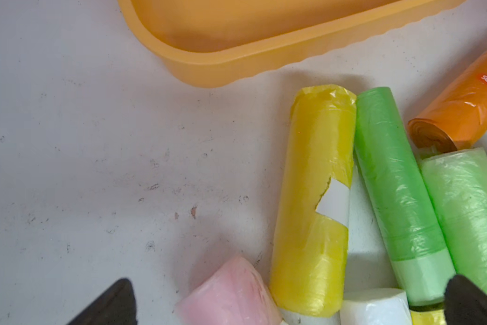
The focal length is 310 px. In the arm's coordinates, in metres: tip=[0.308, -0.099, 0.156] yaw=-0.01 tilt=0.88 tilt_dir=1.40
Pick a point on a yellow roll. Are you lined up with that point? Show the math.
Yellow roll: at (314, 198)
Spot straight below the gripper: (254, 279)
Gap right in the picture ≈ 0.038 m
Gap up in the picture ≈ 0.045 m
Picture right, in the arm's axes = (cos(yaw), sin(yaw)) = (cos(-0.01), sin(-0.01)) = (1.000, -0.010)
Picture up, in the arm's axes = (-sin(yaw), cos(yaw)) = (0.010, 1.000)
Move = gap right · picture right + gap up · picture up = 0.038 · (1.000, -0.010) + 0.045 · (0.010, 1.000) = (0.038, 0.045) m
Target = tip + move = (0.308, -0.099) + (0.038, 0.045) = (0.346, -0.054) m
Length of the move = √(0.038² + 0.045²) = 0.059 m
Lined up (within 0.02 m)? 0.059 ≥ 0.02, so no
